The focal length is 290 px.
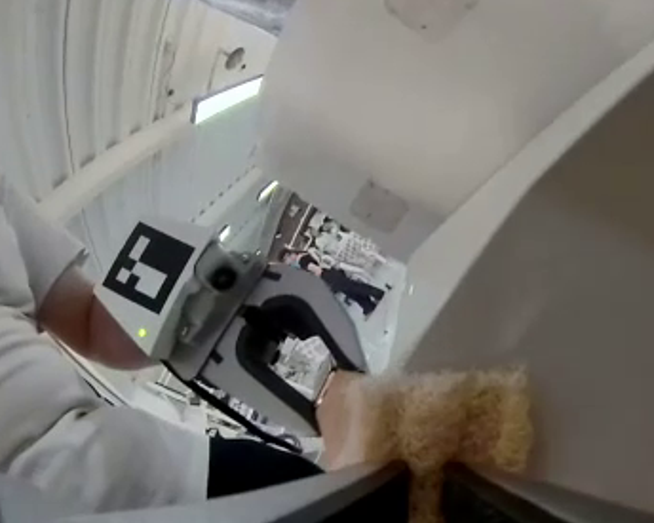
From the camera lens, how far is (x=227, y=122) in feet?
12.10

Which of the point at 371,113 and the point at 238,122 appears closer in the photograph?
the point at 371,113

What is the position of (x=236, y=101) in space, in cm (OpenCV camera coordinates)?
(-94.0, -154.8, 283.8)

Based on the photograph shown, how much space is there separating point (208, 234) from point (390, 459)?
0.19 meters

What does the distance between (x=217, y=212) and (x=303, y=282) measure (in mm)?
5147

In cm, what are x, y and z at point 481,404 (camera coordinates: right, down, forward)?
(5.8, 5.6, 9.2)

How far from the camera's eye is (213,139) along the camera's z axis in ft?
12.06

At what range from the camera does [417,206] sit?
31.3 cm

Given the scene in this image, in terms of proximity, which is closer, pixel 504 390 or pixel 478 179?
pixel 504 390

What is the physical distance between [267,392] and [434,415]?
0.400 feet

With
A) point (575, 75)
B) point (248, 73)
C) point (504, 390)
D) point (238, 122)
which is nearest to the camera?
point (504, 390)

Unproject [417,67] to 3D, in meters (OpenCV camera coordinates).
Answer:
(0.066, -0.174, 0.229)

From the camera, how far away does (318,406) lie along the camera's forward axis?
179 millimetres

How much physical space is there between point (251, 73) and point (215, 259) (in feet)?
12.09

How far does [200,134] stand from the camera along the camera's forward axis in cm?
333.0

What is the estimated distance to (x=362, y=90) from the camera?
26.4cm

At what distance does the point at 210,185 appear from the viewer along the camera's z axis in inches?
169.70

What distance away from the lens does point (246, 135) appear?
14.275ft

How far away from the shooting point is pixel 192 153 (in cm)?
344.1

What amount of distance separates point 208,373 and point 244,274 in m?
0.07

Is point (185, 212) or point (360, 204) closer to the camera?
point (360, 204)

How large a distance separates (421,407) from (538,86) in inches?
10.47

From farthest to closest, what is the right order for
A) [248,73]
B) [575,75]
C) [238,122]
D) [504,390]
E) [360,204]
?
1. [238,122]
2. [248,73]
3. [360,204]
4. [575,75]
5. [504,390]
